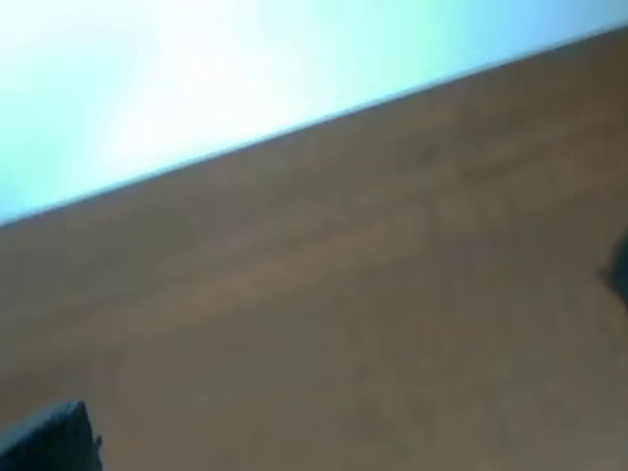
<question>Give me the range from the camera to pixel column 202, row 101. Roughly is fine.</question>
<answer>~56 cm</answer>
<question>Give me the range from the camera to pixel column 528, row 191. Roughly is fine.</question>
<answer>~52 cm</answer>
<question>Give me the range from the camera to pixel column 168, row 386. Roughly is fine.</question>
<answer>~52 cm</answer>
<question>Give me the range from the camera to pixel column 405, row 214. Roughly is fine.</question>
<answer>~54 cm</answer>
